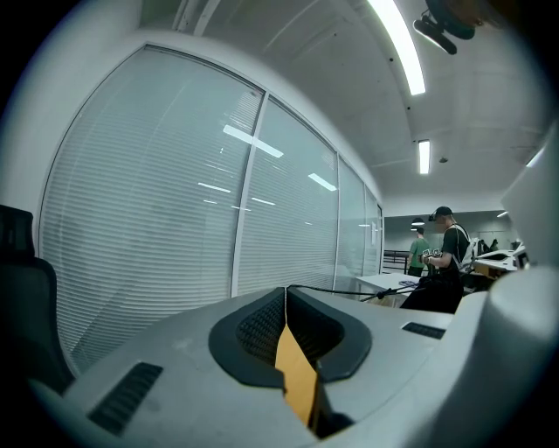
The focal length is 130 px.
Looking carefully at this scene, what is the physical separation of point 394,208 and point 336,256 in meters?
3.555

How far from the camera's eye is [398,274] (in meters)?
1.755

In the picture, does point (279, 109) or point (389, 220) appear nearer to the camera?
point (279, 109)

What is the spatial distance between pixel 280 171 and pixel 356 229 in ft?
5.013

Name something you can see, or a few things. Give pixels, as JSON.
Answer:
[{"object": "cord", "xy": [349, 293]}]

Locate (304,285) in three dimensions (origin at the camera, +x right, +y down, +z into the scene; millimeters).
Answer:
(184, 512, 1008)

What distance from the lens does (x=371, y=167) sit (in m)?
2.793

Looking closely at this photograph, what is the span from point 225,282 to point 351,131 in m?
3.057

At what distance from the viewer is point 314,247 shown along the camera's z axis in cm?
110.8

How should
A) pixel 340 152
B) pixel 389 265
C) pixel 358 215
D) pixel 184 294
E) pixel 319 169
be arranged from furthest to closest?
1. pixel 389 265
2. pixel 358 215
3. pixel 340 152
4. pixel 319 169
5. pixel 184 294

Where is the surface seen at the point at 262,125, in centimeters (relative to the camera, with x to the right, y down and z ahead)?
(-13.8, -69.4, 81.3)

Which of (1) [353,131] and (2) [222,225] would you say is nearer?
(2) [222,225]

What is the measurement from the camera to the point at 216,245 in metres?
0.615

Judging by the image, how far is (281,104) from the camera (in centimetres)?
93.1

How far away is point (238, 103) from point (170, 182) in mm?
691

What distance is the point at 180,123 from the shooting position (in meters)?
0.485

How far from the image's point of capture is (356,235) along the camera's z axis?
1.824m

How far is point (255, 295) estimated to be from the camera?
94mm
